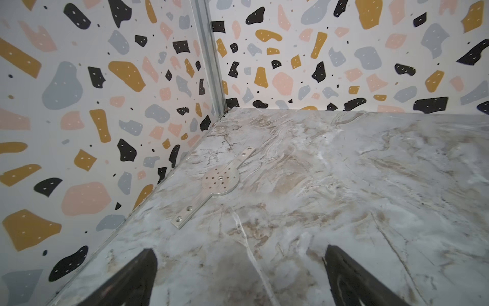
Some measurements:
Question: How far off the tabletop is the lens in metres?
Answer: 0.205

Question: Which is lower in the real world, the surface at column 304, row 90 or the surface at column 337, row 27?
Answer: surface at column 304, row 90

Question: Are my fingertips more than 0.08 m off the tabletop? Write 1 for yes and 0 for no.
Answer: 1.

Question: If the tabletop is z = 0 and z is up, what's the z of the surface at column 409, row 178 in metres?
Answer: 0.000

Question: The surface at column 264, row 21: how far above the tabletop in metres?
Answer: 0.189

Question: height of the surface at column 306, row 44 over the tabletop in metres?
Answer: 0.136

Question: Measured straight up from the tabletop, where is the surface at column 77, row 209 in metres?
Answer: 0.027

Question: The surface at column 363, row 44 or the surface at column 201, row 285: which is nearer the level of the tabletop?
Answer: surface at column 201, row 285

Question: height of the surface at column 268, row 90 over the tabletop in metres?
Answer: 0.038

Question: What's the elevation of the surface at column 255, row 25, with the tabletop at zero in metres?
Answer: 0.185

